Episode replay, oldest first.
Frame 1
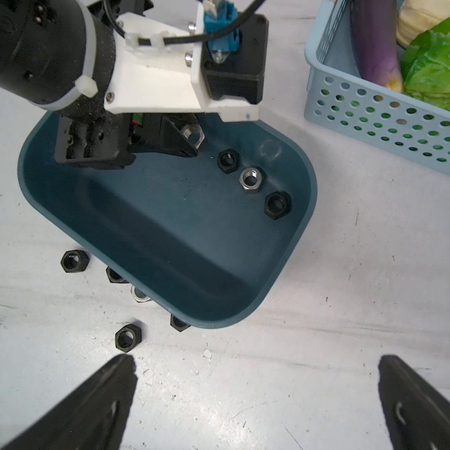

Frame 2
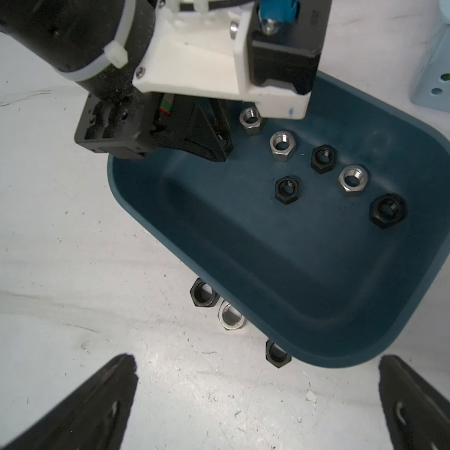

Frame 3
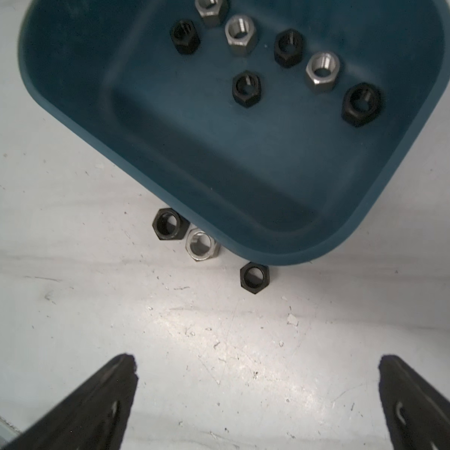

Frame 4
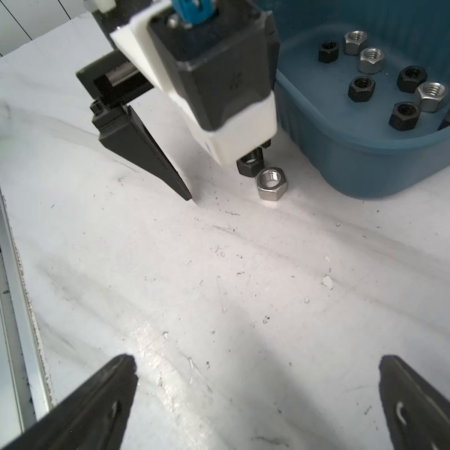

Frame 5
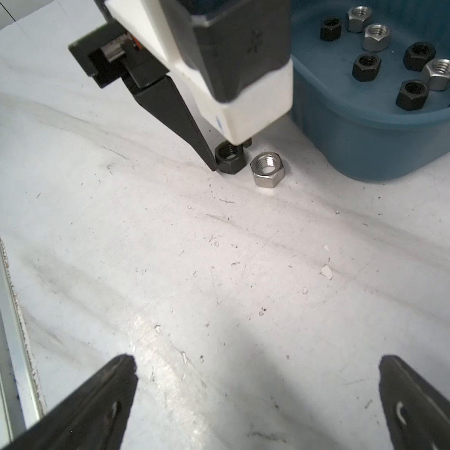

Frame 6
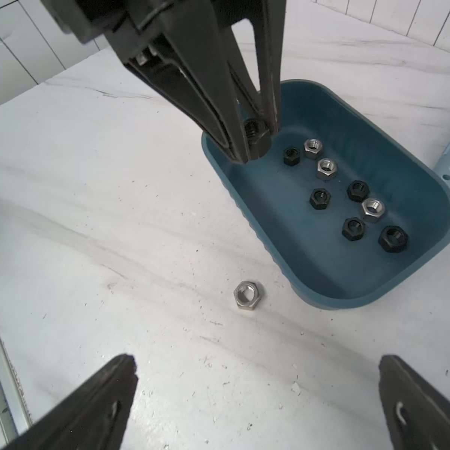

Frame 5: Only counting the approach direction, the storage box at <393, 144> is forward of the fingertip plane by 8.5 cm.
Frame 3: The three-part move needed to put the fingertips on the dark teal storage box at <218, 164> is 3.3 cm to the left, 3.8 cm up and 14.2 cm forward.
